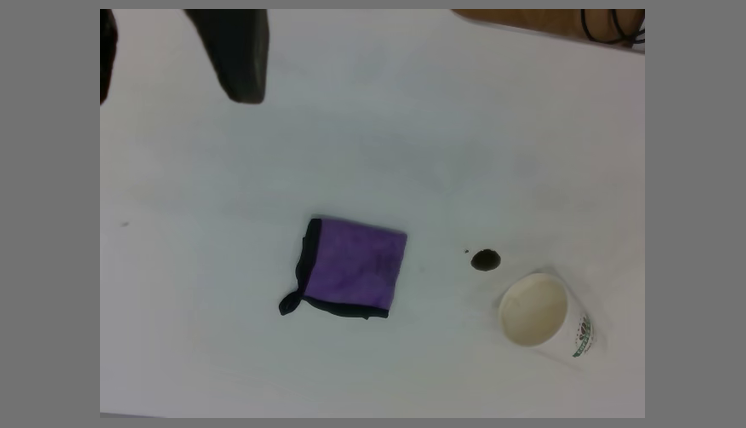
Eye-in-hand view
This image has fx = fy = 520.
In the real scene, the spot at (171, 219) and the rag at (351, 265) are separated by 20 cm, point to point.
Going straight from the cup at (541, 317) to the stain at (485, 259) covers 10 cm.
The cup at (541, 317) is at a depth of 61 cm.
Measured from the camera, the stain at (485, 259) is 60 cm away.
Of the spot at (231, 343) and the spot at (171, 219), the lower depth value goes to the spot at (171, 219).
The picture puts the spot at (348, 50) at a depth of 46 cm.
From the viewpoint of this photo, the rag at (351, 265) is 58 cm away.
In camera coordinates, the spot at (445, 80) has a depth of 48 cm.
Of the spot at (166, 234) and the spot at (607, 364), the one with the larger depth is the spot at (607, 364).
